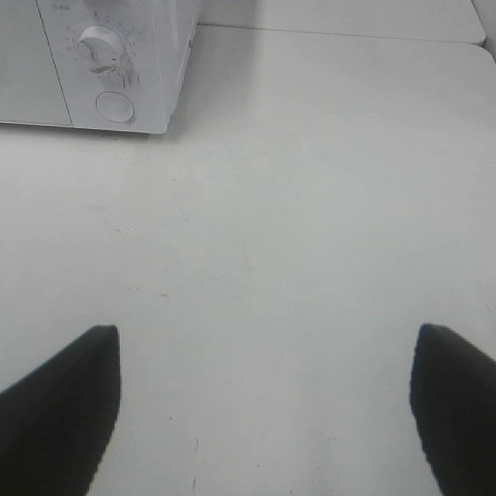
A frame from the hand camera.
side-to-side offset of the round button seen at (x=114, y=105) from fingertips 13.8 cm left
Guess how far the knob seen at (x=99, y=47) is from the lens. 42.6 cm
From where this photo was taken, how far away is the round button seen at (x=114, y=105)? 49.1 cm
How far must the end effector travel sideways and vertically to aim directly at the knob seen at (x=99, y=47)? 13.1 cm left, then 5.9 cm up
